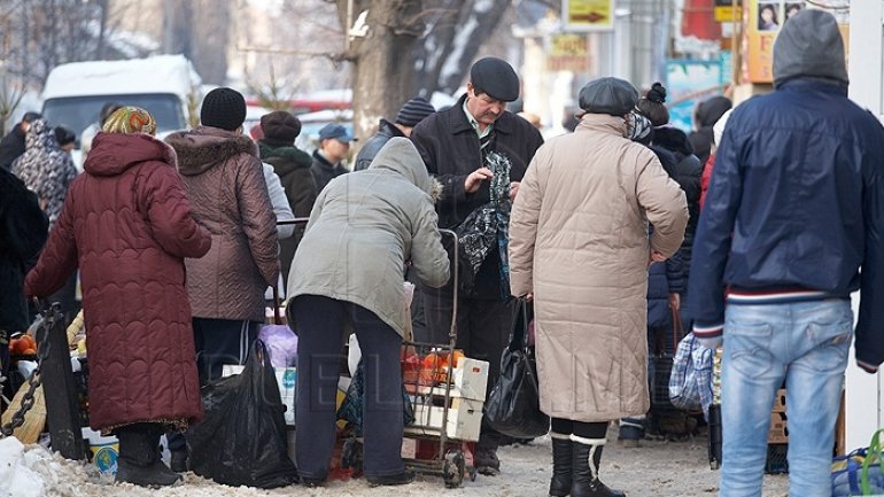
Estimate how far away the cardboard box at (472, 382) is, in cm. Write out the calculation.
Endpoints: (472, 358), (467, 398)
Physical span ≈ 19.9 cm
Apparent span = sqrt((472 - 467)^2 + (398 - 358)^2) = 40 px
Focal length ≈ 3210 px
Distance from the camera = focal length * physical span / apparent span = 3210 * 19.9 / 40 = 1597.0 cm
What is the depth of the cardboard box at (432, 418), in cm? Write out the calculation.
Endpoints: (414, 406), (482, 419)
Physical span ≈ 34.2 cm
Apparent span = sqrt((482 - 414)^2 + (419 - 406)^2) = 69 px
Distance from the camera = focal length * physical span / apparent span = 3210 * 34.2 / 69 = 1591.0 cm
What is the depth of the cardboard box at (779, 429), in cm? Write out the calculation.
Endpoints: (778, 412), (778, 444)
Physical span ≈ 16.3 cm
Apparent span = 444 - 412 = 32 px
Distance from the camera = focal length * physical span / apparent span = 3210 * 16.3 / 32 = 1635.1 cm
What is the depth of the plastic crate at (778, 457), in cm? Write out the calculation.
Endpoints: (776, 443), (776, 474)
Physical span ≈ 15.9 cm
Apparent span = 474 - 443 = 31 px
Distance from the camera = focal length * physical span / apparent span = 3210 * 15.9 / 31 = 1646.4 cm
